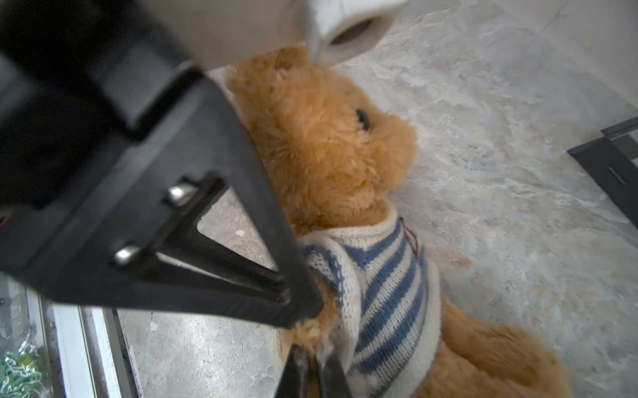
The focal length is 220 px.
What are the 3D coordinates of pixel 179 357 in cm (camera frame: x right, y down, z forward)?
(-11.5, 12.0, 20.1)

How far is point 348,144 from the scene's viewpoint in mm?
116

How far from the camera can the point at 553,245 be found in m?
0.249

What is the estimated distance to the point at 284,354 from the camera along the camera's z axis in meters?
0.089

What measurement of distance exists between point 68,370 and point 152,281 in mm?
235

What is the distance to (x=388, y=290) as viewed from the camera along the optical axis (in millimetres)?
116

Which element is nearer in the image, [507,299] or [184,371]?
[184,371]

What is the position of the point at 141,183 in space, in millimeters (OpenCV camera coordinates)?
(-38, -7, 51)

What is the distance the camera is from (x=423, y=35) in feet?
1.228

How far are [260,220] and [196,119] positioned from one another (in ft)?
0.099

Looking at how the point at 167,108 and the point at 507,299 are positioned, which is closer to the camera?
the point at 167,108

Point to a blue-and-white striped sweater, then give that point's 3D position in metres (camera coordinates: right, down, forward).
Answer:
[389, 286], at (0.043, 0.035, 0.117)

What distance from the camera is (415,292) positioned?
0.412ft

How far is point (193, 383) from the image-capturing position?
194 mm

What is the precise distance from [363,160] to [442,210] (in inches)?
7.54

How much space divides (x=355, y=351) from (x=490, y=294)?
0.208 meters

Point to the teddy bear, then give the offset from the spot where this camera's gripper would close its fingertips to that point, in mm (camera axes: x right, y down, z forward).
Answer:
(328, 144), offset (12, -83, 18)

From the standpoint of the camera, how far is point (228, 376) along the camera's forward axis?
197 mm
